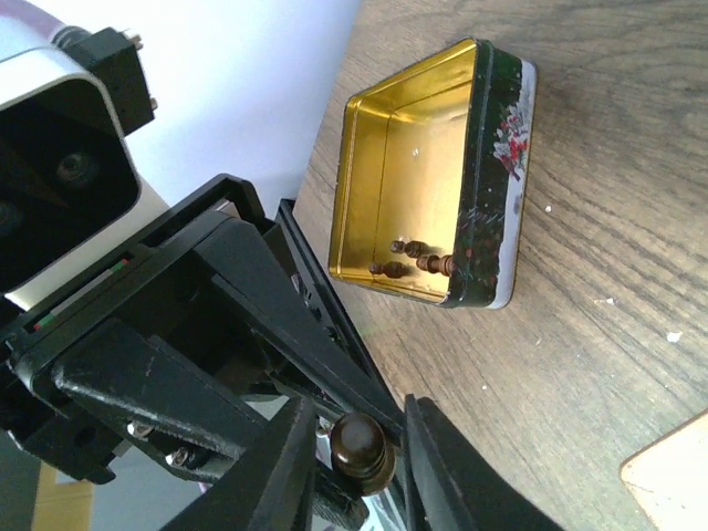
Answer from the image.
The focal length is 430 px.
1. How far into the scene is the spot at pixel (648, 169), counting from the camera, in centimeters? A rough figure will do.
22 cm
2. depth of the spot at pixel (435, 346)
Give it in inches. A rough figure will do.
14 in
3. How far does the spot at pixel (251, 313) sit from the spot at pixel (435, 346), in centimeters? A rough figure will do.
26 cm
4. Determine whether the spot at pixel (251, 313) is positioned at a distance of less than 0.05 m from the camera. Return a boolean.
False
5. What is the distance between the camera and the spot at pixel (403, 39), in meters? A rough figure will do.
0.42 m
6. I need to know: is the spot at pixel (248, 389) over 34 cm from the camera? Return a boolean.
False
